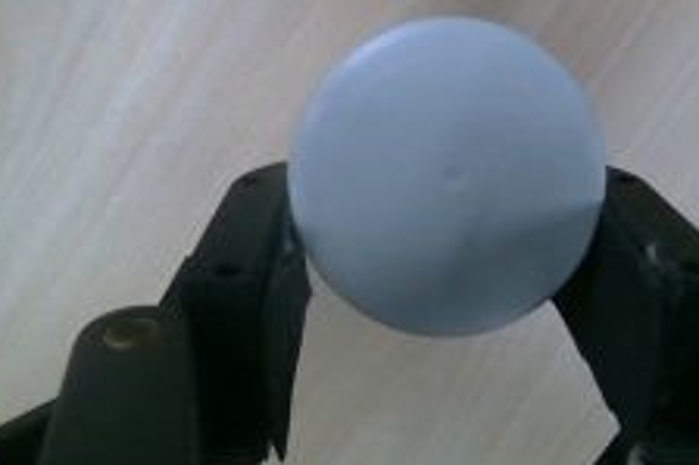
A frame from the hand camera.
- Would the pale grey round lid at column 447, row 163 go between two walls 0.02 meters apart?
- No.
